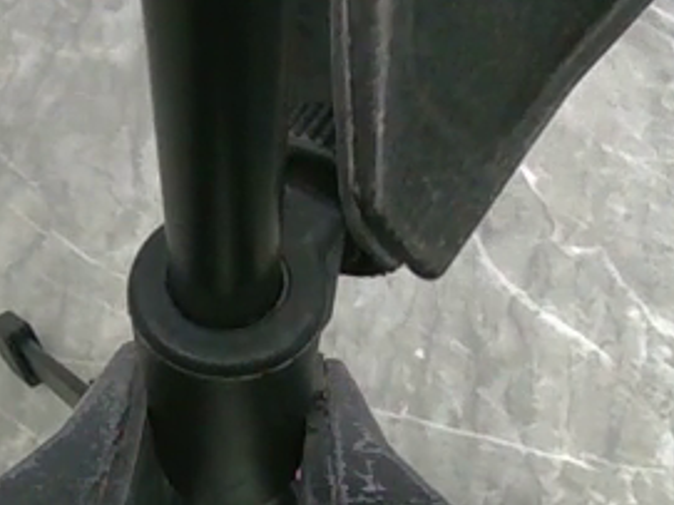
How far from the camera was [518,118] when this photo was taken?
11.5cm

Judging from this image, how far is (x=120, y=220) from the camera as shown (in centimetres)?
29.9

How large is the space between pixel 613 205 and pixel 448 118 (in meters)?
0.24

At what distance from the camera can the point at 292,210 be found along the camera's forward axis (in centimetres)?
10.7

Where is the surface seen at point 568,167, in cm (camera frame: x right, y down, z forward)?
(7.2, -2.7, 34.2)

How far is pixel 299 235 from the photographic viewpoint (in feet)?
0.34

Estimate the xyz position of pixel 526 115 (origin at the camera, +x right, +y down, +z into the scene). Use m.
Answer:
(0.020, -0.015, 0.116)

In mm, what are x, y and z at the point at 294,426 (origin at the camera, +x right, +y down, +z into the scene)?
(-5, 18, 112)

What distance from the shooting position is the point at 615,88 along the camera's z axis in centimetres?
36.4

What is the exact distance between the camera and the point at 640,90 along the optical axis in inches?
14.41

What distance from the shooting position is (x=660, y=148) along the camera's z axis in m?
0.35

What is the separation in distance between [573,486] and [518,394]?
0.092 feet

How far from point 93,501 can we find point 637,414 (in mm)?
235

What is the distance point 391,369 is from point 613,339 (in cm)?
6.7

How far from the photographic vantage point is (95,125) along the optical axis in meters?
0.32

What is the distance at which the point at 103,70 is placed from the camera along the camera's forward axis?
1.067 ft
